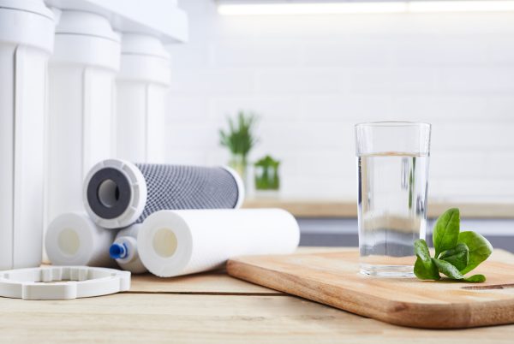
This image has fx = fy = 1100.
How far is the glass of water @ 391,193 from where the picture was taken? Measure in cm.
Approximately 100.9 cm.
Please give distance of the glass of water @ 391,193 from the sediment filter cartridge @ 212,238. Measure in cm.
Approximately 20.7 cm.
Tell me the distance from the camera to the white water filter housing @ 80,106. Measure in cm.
Approximately 127.0 cm.
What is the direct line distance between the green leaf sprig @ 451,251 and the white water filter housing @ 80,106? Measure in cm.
Approximately 49.9 cm.
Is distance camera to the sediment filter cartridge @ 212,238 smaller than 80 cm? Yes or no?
No.
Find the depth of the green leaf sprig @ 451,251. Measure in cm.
Approximately 97.8 cm.
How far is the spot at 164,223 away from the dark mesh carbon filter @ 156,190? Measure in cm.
Approximately 8.1 cm.
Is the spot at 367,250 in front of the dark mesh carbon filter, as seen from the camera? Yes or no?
Yes.
